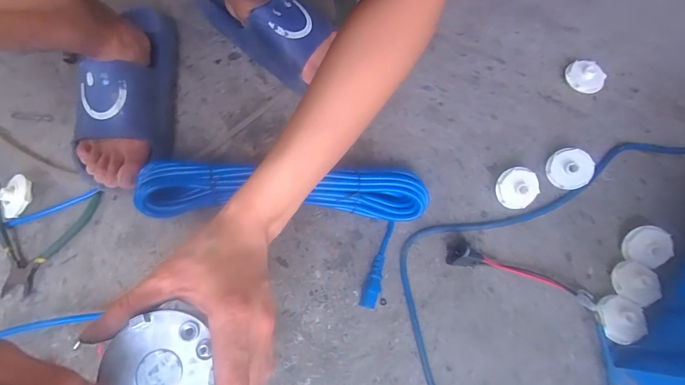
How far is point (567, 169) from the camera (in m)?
0.480
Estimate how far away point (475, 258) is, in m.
0.418
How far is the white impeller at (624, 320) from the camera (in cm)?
43.0
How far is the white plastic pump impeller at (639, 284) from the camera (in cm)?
44.9
